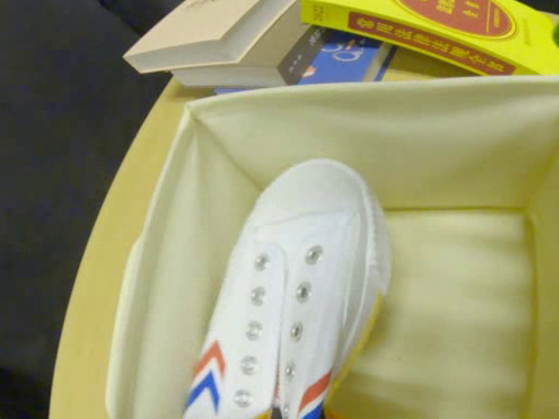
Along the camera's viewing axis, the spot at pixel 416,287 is 0.24 m out.
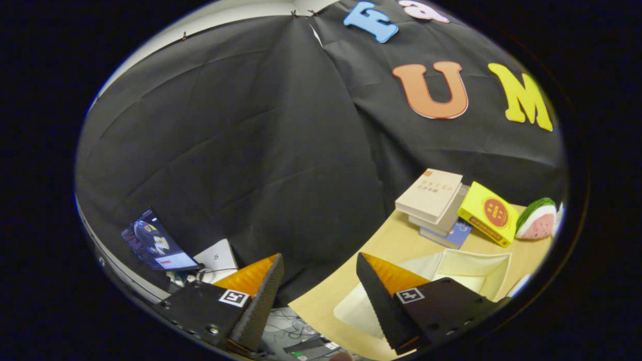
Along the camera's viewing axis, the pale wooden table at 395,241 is 0.50 m out.
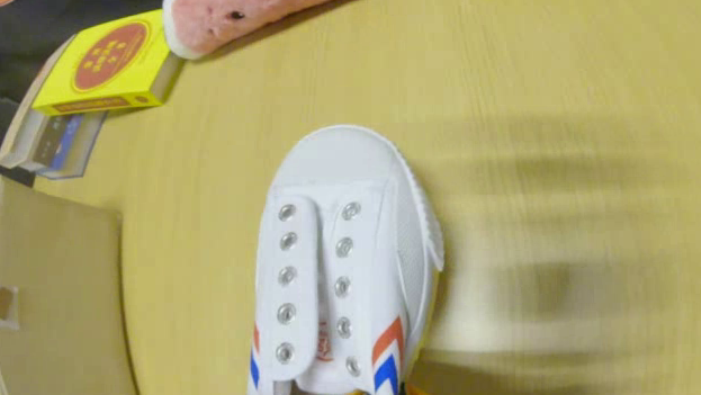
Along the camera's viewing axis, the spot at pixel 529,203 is 0.19 m out.
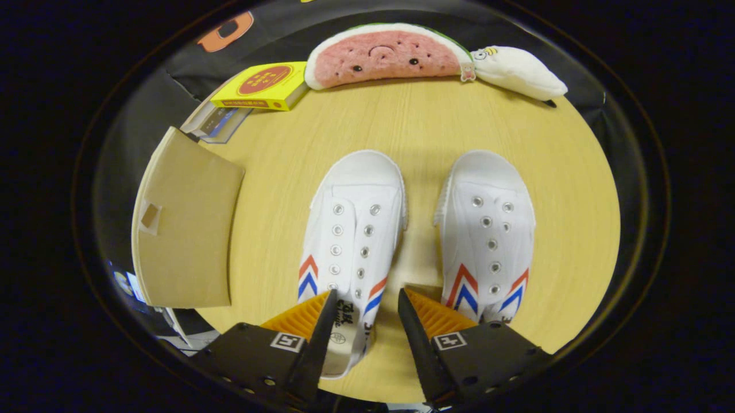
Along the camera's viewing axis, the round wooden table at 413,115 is 0.22 m out.
